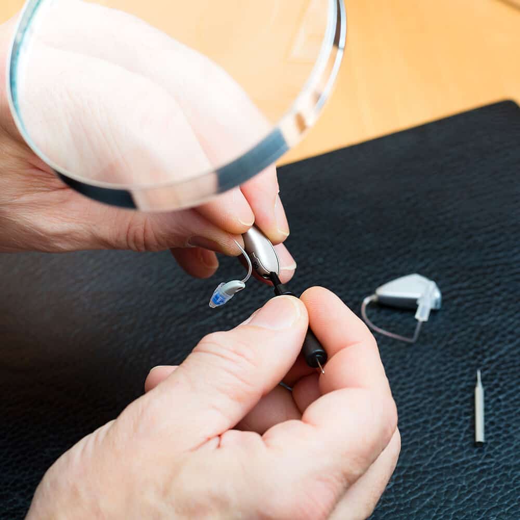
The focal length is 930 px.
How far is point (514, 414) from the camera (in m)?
0.362
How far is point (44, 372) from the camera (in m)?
0.385
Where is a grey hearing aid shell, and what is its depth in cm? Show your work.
Location: (406, 292)
Endpoints: (375, 293), (440, 291)
Size in pixels = sqrt((440 - 375)^2 + (293 - 291)^2) = 65 px
Real size: about 2.7 cm
Distance from the camera = focal length * real size / size in pixels = 930 * 2.7 / 65 = 38.6 cm
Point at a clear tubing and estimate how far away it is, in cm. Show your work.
Location: (382, 330)
Endpoints: (361, 307), (415, 341)
Size in pixels = sqrt((415 - 361)^2 + (341 - 307)^2) = 64 px
Real size: about 2.7 cm
Distance from the camera = focal length * real size / size in pixels = 930 * 2.7 / 64 = 39.2 cm
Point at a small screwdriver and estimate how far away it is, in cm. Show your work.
Location: (310, 339)
Endpoints: (272, 272), (324, 373)
Size in pixels = sqrt((324 - 272)^2 + (373 - 272)^2) = 114 px
Real size: about 3.9 cm
Distance from the camera = focal length * real size / size in pixels = 930 * 3.9 / 114 = 31.8 cm
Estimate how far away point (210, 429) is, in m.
0.282
